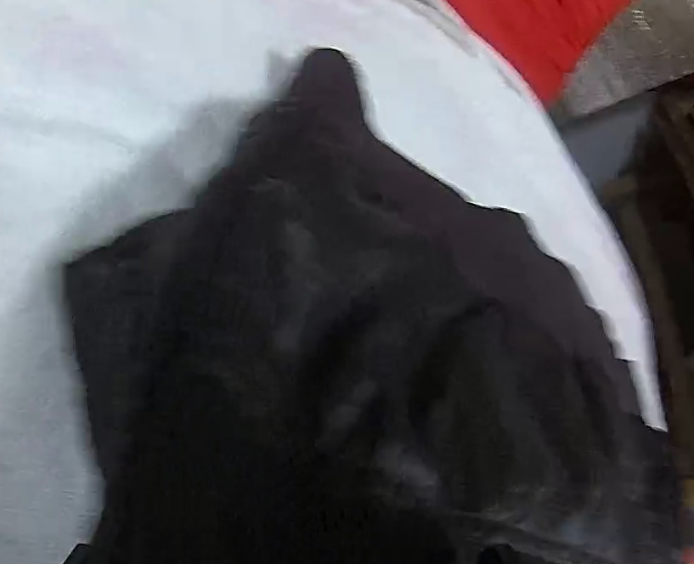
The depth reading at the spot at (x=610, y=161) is 114.9 centimetres.
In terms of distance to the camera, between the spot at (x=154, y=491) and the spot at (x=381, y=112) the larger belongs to the spot at (x=381, y=112).
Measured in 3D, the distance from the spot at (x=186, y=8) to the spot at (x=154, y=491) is 20.0 centimetres.
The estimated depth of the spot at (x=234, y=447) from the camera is 10.2 centimetres.
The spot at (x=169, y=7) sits 19.3 centimetres from the camera.
